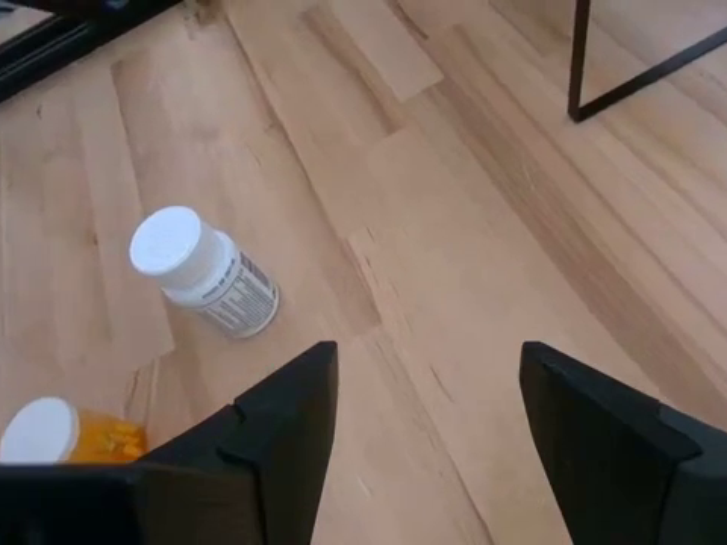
<question>What's the depth to pixel (20, 312)?</question>
<answer>In camera coordinates, pixel (20, 312) has a depth of 16.4 inches.</answer>
<question>How far does pixel (412, 44) lie from the point of view of this shot?</question>
<answer>Seen from the camera, pixel (412, 44) lies at a depth of 16.8 inches.</answer>
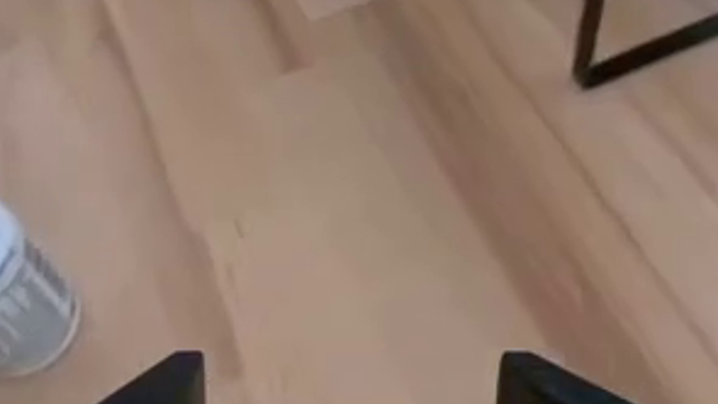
<question>What's the depth to pixel (373, 115)?</question>
<answer>In camera coordinates, pixel (373, 115) has a depth of 14.6 inches.</answer>
<question>How far does pixel (478, 54) lie from the point of view of this shot?</question>
<answer>Seen from the camera, pixel (478, 54) lies at a depth of 15.1 inches.</answer>
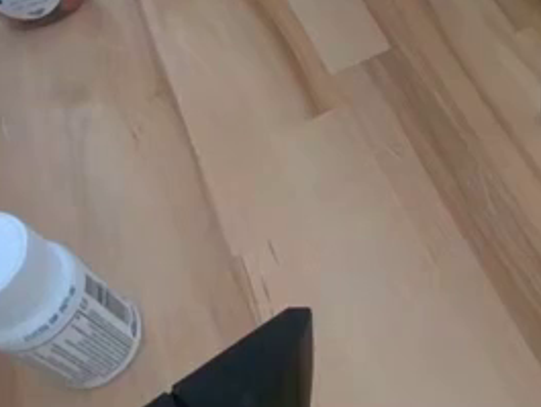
<question>What's the depth to pixel (274, 111)?</question>
<answer>In camera coordinates, pixel (274, 111) has a depth of 16.0 inches.</answer>
<question>How far does pixel (535, 219) lie from the point of view of this shot?</question>
<answer>Seen from the camera, pixel (535, 219) lies at a depth of 12.5 inches.</answer>
